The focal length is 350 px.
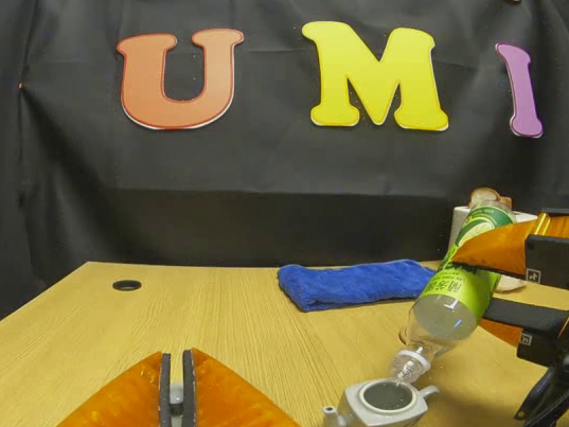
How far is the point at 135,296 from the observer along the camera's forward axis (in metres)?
0.512

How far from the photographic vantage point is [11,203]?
61.6 cm

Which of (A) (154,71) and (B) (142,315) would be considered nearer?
(B) (142,315)

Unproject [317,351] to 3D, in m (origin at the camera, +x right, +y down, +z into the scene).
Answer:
(0.051, 0.189, 0.389)

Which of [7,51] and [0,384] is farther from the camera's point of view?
[7,51]

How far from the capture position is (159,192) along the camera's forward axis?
2.309 feet

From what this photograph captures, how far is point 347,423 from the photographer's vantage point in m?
0.197

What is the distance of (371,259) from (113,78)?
0.787m

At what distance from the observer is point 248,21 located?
710mm

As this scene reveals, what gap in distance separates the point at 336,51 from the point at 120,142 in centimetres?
56.7

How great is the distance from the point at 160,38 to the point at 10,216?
25.10 inches

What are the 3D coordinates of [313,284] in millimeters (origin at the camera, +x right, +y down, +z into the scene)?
(52, 133, 561)

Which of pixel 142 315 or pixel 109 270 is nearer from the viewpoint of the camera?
pixel 142 315

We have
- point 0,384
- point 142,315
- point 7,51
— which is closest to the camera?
point 0,384

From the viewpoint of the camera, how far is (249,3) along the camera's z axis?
0.708 m

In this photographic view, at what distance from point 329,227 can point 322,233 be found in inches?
0.83

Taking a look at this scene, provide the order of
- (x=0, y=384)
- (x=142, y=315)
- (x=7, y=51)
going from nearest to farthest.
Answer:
(x=0, y=384) → (x=142, y=315) → (x=7, y=51)

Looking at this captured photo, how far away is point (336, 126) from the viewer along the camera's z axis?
0.731m

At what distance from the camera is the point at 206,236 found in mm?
730

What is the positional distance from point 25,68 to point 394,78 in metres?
0.935

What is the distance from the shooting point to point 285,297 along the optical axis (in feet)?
1.880

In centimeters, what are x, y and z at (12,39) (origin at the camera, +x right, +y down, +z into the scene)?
(-65.0, -53.8, 55.3)

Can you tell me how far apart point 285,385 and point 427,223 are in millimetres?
591
